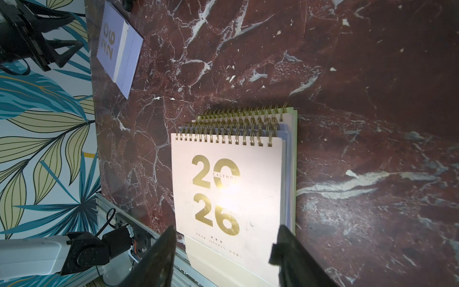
Figure out the distance from the fingertips to the peach-pink calendar at (228, 189).
0.078 m

